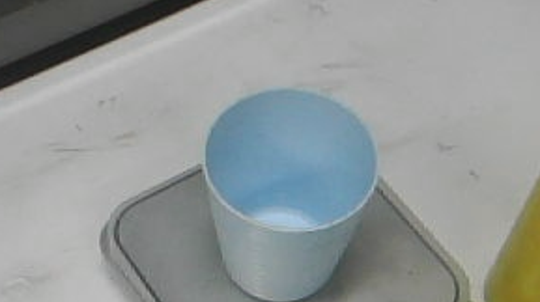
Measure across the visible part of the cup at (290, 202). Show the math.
Real size ≈ 9.8 cm
Opposite edges: (290, 90), (290, 301)
Apparent size = 301 − 90 = 211 px
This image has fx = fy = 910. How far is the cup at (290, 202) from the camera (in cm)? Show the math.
Depth = focal length × real size / apparent size = 910 × 9.8 / 211 = 42.3 cm
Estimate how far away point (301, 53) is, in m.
0.584
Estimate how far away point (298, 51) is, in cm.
58.5
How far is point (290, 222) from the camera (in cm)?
46.5
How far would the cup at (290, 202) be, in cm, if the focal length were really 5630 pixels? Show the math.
Depth = focal length × real size / apparent size = 5630 × 9.8 / 211 = 261.5 cm
